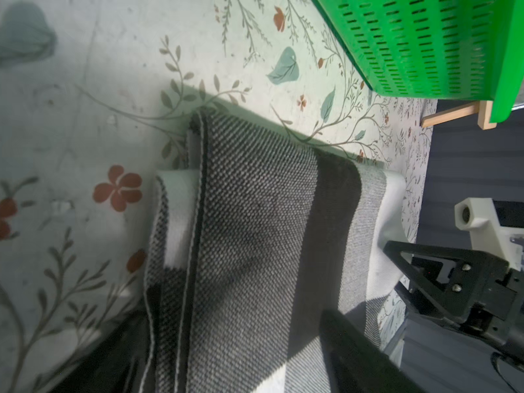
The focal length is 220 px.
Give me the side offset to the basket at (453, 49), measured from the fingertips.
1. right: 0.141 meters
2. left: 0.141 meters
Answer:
1
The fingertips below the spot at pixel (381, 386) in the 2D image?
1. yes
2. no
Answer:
2
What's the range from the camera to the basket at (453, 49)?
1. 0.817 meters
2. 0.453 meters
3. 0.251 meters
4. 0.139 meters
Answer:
4
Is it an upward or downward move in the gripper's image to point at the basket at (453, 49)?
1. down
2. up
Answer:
2
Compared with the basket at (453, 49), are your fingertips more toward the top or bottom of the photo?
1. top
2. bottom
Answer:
2
